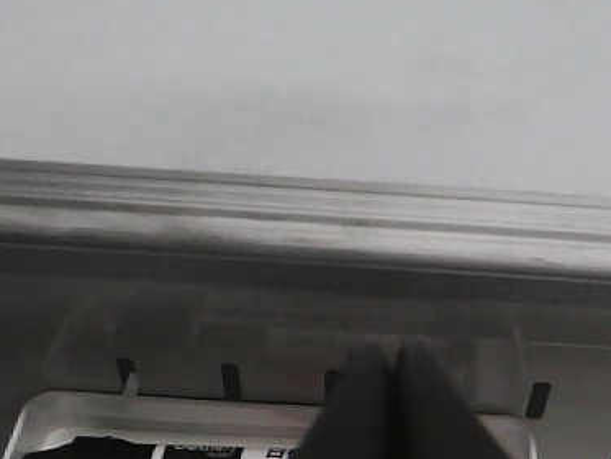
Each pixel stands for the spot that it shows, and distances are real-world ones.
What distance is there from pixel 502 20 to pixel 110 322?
19.5 centimetres

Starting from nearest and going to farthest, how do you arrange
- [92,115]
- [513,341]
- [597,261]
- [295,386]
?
[597,261]
[92,115]
[513,341]
[295,386]

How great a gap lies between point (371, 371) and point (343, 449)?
1.9cm

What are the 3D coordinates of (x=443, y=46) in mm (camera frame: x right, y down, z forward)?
(36, -48, 205)

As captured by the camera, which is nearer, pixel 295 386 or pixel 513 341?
pixel 513 341

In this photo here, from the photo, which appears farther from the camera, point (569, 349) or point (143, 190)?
point (569, 349)

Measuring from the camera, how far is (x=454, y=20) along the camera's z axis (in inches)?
8.07

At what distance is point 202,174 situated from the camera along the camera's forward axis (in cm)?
21.2

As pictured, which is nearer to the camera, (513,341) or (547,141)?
(547,141)

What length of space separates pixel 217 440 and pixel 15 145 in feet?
0.562

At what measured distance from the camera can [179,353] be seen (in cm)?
33.7

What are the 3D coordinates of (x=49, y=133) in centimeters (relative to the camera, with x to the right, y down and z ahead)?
(-6.5, -2.5, 21.6)

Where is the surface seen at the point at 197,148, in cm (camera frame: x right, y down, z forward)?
(-2.8, -2.1, 21.2)

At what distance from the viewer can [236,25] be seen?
211mm

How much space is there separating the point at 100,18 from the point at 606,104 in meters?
0.134

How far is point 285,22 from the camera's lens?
21.0cm

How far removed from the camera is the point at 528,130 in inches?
7.98

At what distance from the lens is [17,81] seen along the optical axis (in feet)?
0.713

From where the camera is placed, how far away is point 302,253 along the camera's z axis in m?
0.205

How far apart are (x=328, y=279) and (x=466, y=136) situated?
5.2 cm

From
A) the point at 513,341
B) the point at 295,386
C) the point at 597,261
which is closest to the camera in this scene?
the point at 597,261

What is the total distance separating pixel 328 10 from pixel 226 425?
0.195m

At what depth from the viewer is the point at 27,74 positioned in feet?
0.712
